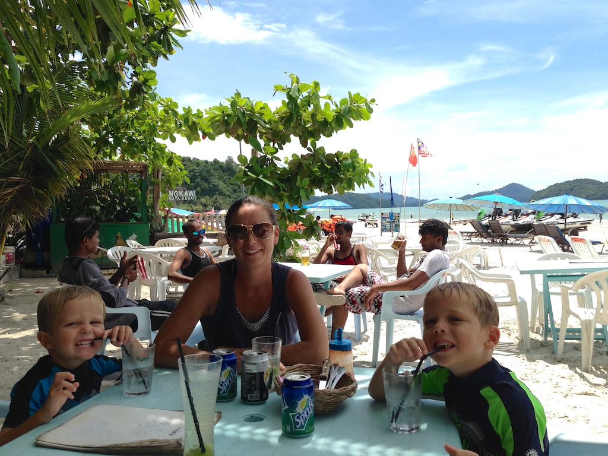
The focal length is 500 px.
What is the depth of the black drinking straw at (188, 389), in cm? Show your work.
Edges: (177, 339), (203, 452)
True size ~ 24.9 cm
Size in the image = sqrt((203 - 177)**2 + (452 - 339)**2) = 116 px
Distance from the camera = focal length * true size / size in the image = 500 * 24.9 / 116 = 107.3 cm
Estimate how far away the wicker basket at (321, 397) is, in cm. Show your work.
Edges: (276, 376), (354, 394)
True size ~ 21.5 cm
Size in the image = sqrt((354 - 276)**2 + (394 - 376)**2) = 80 px
Distance from the camera = focal length * true size / size in the image = 500 * 21.5 / 80 = 134.4 cm
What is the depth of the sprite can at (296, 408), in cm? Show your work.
Edges: (297, 372), (297, 437)
True size ~ 15.7 cm
Size in the image = 437 - 372 = 65 px
Distance from the camera = focal length * true size / size in the image = 500 * 15.7 / 65 = 120.8 cm
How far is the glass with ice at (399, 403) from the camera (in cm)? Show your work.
Edges: (401, 365), (406, 433)
True size ~ 17.4 cm
Size in the image = sqrt((406 - 401)**2 + (433 - 365)**2) = 68 px
Distance from the camera = focal length * true size / size in the image = 500 * 17.4 / 68 = 127.9 cm
